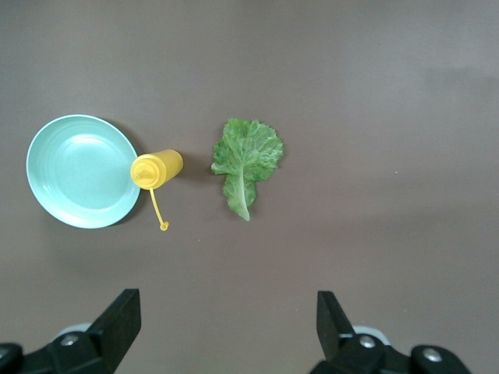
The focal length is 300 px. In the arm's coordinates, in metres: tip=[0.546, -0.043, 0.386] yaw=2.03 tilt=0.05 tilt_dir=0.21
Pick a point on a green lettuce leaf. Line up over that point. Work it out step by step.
Green lettuce leaf: pixel (248, 151)
Spot straight below the gripper: (246, 187)
Offset right in the picture ≈ 0.005 m
Offset up in the picture ≈ 0.062 m
Picture right, in the arm's axes = (cos(yaw), sin(yaw)) = (cos(2.03), sin(2.03)) = (-0.443, 0.896)
Picture up, in the arm's axes = (-sin(yaw), cos(yaw)) = (-0.896, -0.443)
Move = offset right × picture right + offset up × picture up = 0.005 × (-0.443, 0.896) + 0.062 × (-0.896, -0.443) = (-0.058, -0.023) m
New position = tip + move = (0.546, -0.043) + (-0.058, -0.023) = (0.488, -0.066) m
Distance to move = √((-0.058)² + (-0.023)²) = 0.062 m
Already lined up (within 0.02 m)? 0.062 ≥ 0.02, so no
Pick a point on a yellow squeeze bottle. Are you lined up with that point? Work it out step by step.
Yellow squeeze bottle: pixel (153, 169)
Spot straight below the gripper: (246, 187)
Offset right in the picture ≈ -0.116 m
Offset up in the picture ≈ 0.047 m
Picture right, in the arm's axes = (cos(yaw), sin(yaw)) = (cos(2.03), sin(2.03)) = (-0.443, 0.896)
Picture up, in the arm's axes = (-sin(yaw), cos(yaw)) = (-0.896, -0.443)
Move = offset right × picture right + offset up × picture up = -0.116 × (-0.443, 0.896) + 0.047 × (-0.896, -0.443) = (0.009, -0.125) m
New position = tip + move = (0.546, -0.043) + (0.009, -0.125) = (0.555, -0.168) m
Distance to move = √(0.009² + (-0.125)²) = 0.125 m
Lined up (within 0.02 m)? 0.125 ≥ 0.02, so no
